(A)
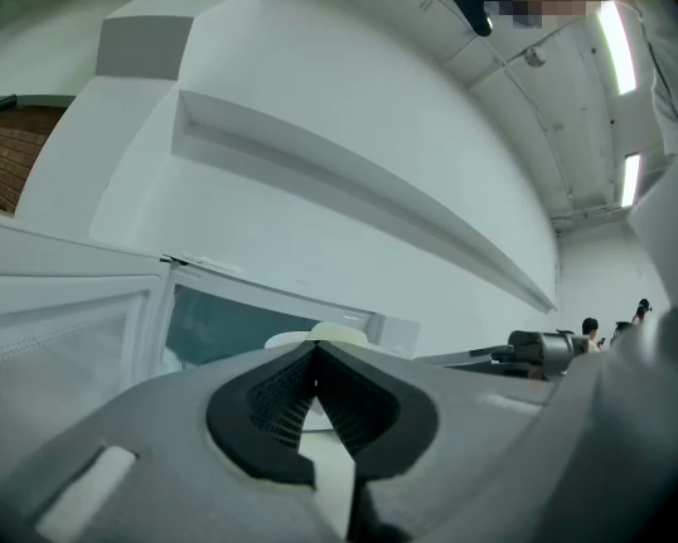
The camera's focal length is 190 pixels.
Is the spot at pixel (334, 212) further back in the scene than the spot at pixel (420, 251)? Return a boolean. False
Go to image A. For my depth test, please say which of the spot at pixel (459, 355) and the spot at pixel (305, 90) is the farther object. The spot at pixel (305, 90).
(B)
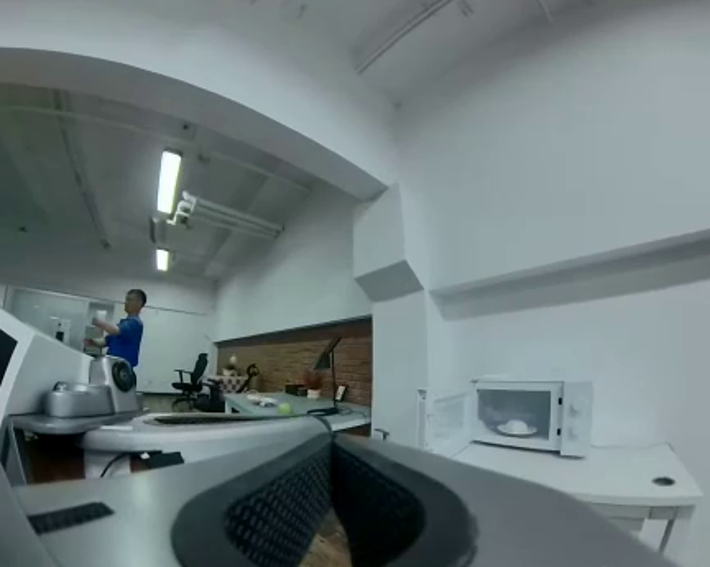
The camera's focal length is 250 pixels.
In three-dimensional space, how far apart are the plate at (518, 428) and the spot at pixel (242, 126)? 185.3 cm.
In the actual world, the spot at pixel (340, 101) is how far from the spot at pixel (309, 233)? 141.0 cm.
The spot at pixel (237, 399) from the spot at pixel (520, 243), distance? 208.3 cm.
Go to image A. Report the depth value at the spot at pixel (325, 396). 10.0 cm.
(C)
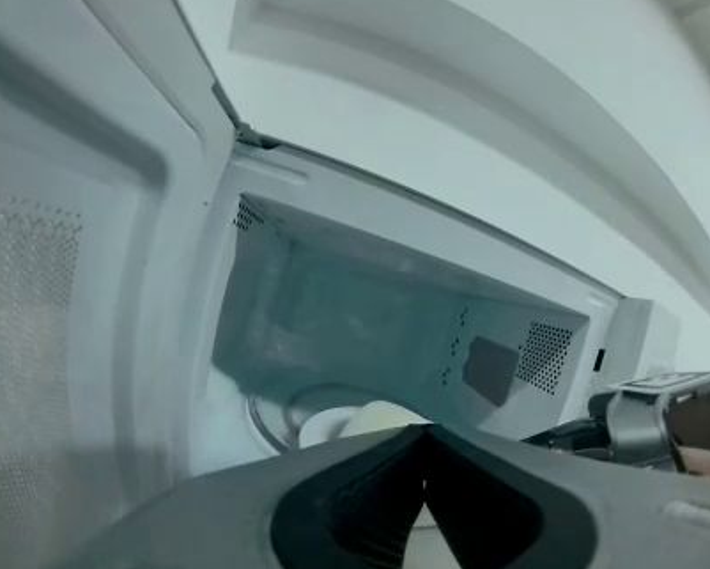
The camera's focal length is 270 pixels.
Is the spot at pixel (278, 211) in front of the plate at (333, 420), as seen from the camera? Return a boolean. True
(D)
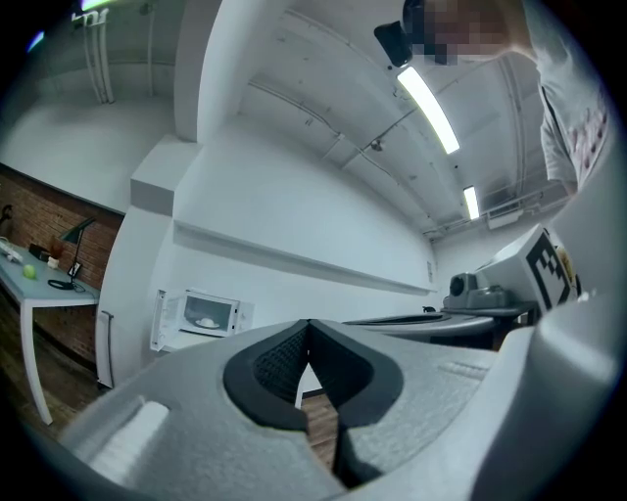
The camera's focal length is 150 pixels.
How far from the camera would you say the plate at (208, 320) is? 77.9 cm.
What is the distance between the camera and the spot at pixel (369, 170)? 224.5 cm.
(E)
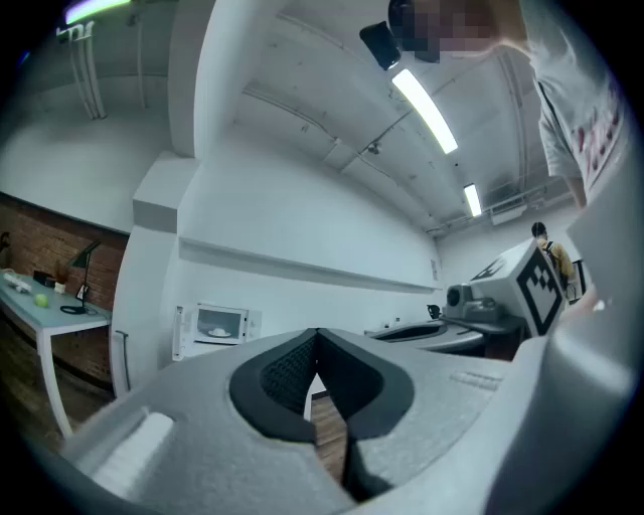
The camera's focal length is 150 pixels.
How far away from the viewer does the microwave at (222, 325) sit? 89.0 cm.
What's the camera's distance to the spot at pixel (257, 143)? 156.9 cm.
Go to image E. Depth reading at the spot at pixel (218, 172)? 123.3 cm.
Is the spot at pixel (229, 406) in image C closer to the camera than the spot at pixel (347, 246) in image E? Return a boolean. True
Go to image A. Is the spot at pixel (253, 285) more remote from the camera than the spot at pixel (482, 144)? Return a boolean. False
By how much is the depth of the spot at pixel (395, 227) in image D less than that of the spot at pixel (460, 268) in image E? 71.6 cm.
